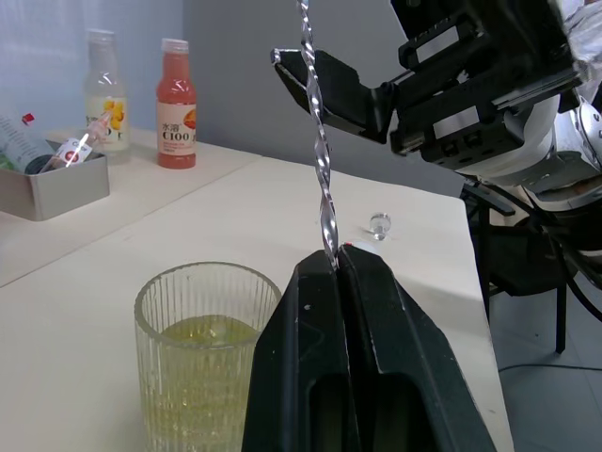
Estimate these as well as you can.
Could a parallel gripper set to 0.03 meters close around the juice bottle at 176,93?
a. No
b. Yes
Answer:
a
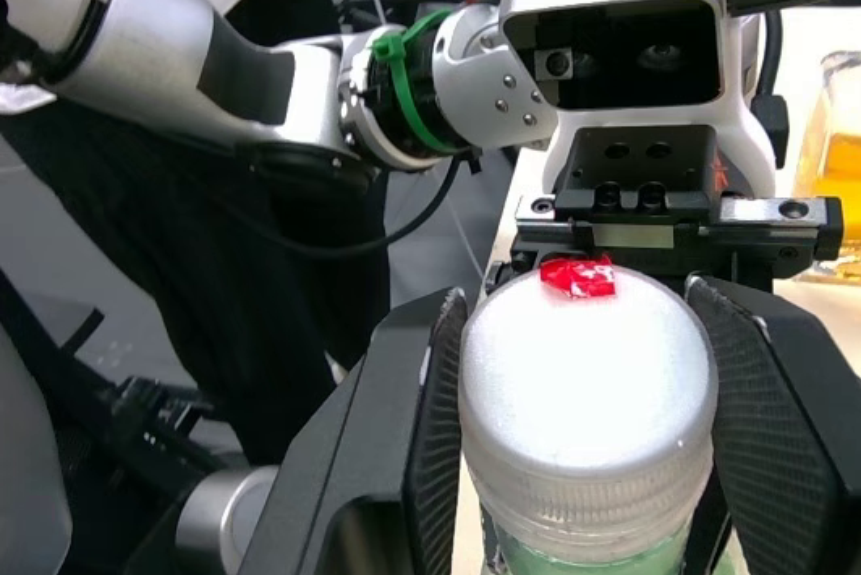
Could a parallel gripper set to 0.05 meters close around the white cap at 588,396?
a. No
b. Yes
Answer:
b
